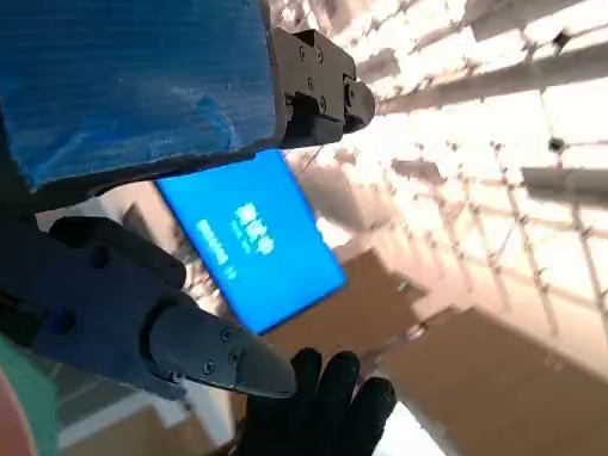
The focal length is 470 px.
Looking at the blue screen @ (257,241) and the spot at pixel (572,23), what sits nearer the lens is the blue screen @ (257,241).
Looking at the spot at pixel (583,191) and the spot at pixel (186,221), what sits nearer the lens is the spot at pixel (186,221).
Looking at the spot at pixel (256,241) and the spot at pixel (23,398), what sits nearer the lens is the spot at pixel (23,398).
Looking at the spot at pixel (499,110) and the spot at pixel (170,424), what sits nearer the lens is the spot at pixel (170,424).
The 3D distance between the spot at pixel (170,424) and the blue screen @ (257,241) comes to 0.5 metres.
